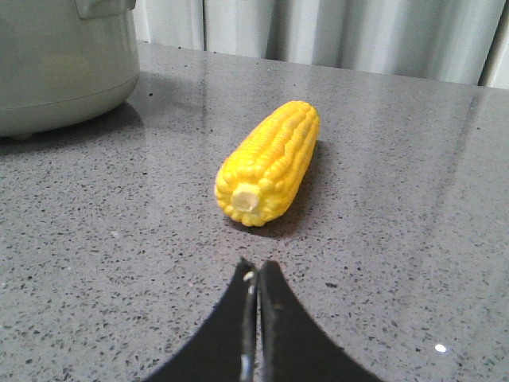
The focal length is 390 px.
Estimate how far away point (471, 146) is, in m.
0.38
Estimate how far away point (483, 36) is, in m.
0.58
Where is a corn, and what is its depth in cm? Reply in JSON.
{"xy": [258, 179], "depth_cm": 22.0}
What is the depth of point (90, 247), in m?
0.22
